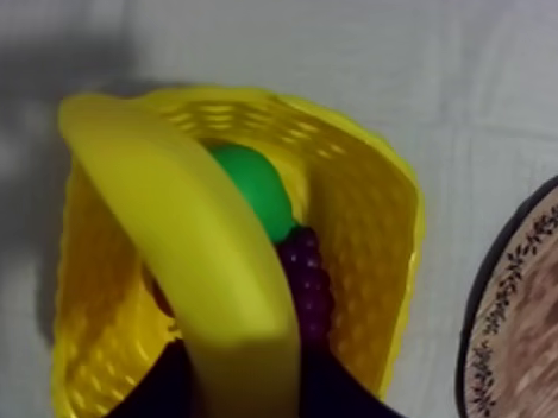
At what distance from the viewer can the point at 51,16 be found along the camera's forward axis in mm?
309

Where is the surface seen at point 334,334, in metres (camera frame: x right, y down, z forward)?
(0.040, 0.087, 0.313)

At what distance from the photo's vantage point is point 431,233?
36.1 centimetres

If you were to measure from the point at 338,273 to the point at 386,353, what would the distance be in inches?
3.07

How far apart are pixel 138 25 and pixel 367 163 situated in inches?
8.09

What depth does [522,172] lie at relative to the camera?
14.58 inches

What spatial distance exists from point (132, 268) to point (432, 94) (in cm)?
26.9

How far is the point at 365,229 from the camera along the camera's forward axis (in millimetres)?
296

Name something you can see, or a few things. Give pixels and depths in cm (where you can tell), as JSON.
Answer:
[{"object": "open basket", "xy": [371, 211], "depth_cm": 28.8}, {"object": "banana", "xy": [190, 259]}, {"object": "green pear", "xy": [252, 188]}]

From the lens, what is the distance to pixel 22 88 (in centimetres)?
30.8

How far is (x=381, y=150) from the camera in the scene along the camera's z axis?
0.242m

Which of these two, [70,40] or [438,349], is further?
[438,349]

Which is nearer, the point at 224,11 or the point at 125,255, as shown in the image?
the point at 125,255

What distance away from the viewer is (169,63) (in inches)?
13.00

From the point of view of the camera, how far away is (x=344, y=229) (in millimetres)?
316

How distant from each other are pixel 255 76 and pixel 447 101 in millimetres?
160

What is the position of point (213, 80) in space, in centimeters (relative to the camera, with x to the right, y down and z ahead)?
(-4.8, -9.7, 33.5)
